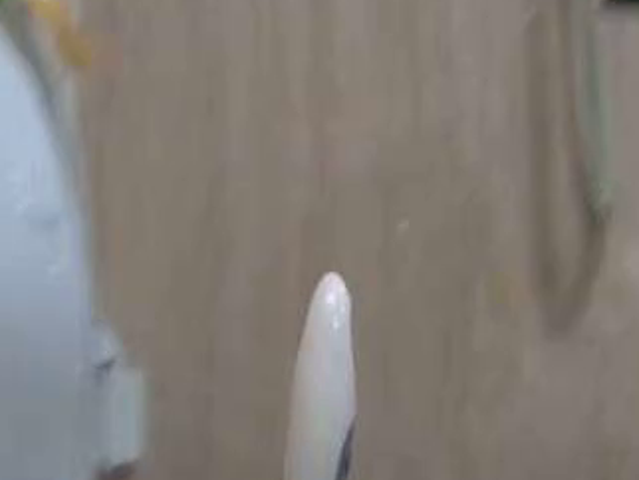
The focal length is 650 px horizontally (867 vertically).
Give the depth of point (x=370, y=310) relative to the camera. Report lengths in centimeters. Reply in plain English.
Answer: The estimated depth of point (x=370, y=310) from the camera is 69.2 cm.
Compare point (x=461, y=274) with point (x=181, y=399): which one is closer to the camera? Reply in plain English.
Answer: Of point (x=461, y=274) and point (x=181, y=399), the lower depth value goes to point (x=461, y=274).
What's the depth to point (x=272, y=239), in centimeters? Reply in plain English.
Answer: Point (x=272, y=239) has a depth from the camera of 76.1 cm.
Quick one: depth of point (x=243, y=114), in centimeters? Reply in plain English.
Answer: From the viewpoint of this photo, point (x=243, y=114) is 81.1 cm away.
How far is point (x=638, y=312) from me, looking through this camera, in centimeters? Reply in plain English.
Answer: In camera coordinates, point (x=638, y=312) has a depth of 57.6 cm.
